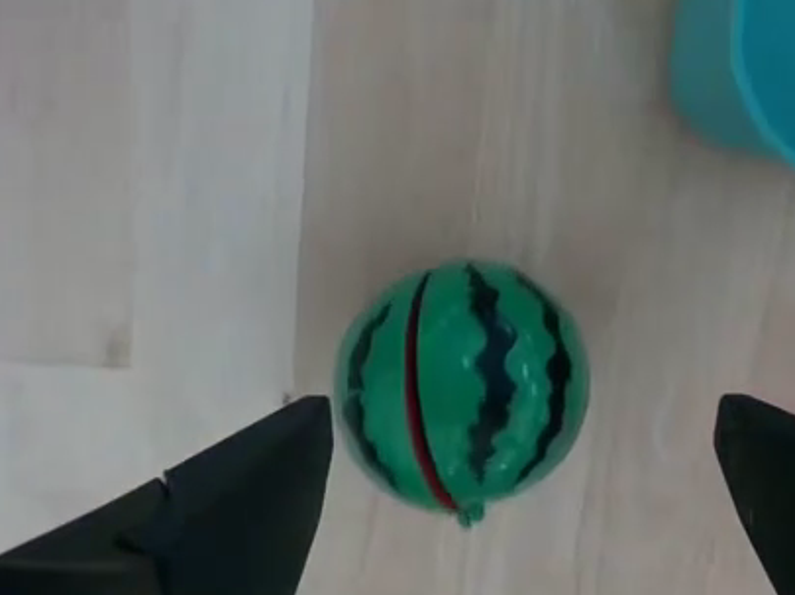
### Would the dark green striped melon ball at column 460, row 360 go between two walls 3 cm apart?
no

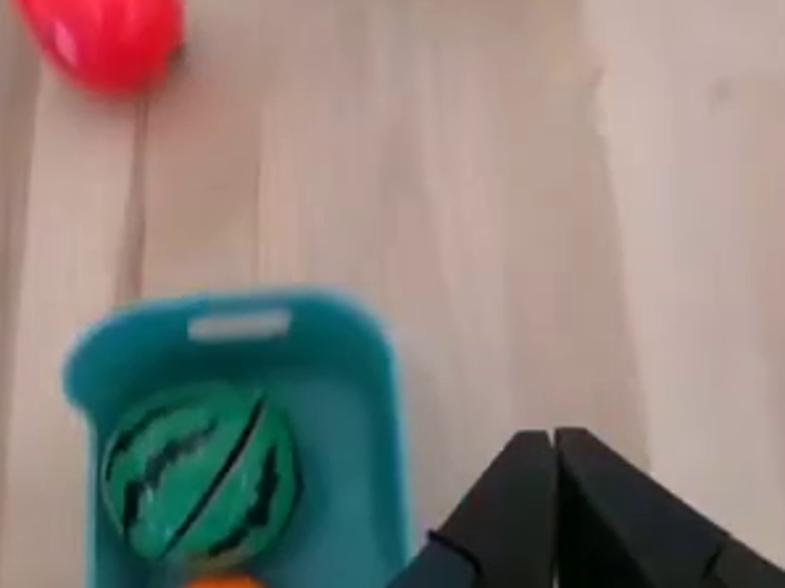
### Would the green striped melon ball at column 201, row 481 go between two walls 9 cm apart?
yes

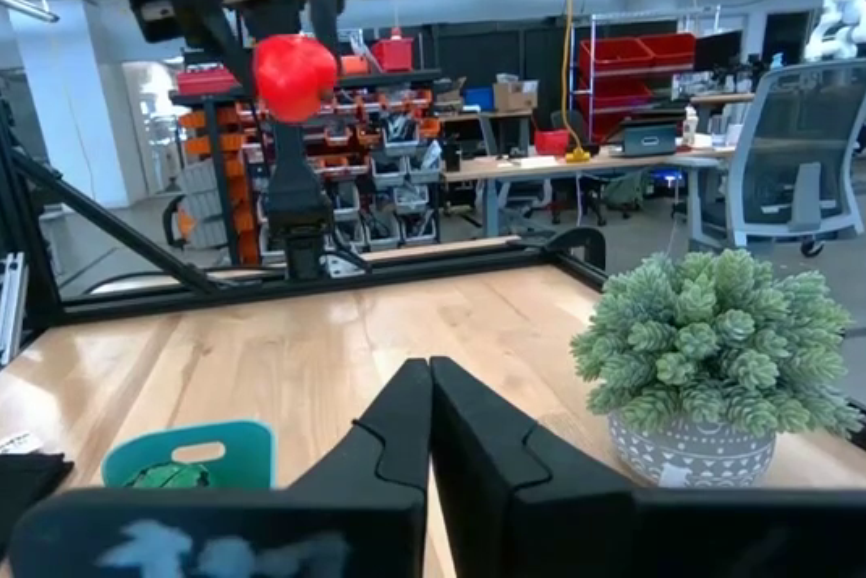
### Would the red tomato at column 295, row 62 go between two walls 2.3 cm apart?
no

